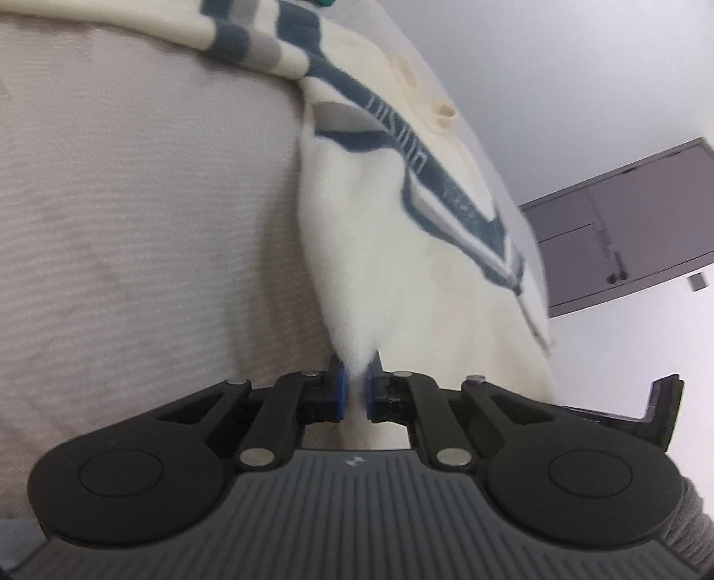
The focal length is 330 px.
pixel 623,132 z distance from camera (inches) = 53.7
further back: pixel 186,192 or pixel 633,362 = pixel 633,362
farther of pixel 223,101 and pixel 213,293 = pixel 223,101
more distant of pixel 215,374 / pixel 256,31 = pixel 256,31
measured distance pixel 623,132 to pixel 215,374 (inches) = 88.4
